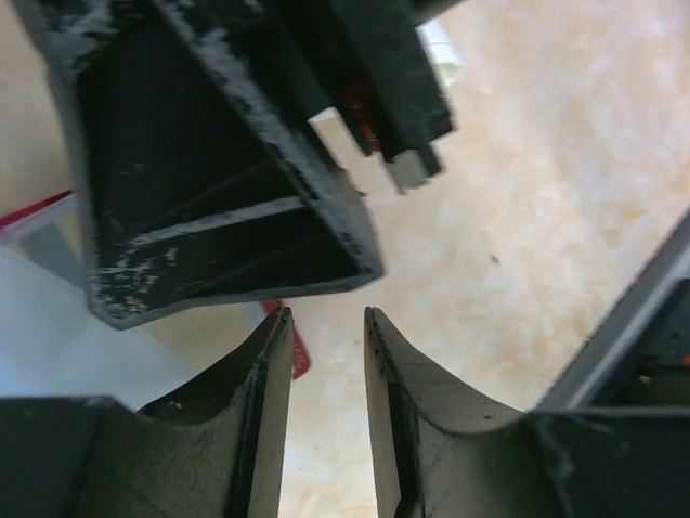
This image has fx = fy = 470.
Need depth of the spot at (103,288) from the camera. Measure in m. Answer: about 0.111 m
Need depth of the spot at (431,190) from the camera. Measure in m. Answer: about 0.234 m
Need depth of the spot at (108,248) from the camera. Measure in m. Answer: about 0.102 m
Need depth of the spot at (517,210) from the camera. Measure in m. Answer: about 0.263 m
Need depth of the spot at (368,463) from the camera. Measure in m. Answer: about 0.215 m
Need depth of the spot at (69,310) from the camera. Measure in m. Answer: about 0.149 m
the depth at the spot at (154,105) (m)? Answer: about 0.080 m
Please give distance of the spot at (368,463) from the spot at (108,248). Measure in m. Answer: about 0.161 m
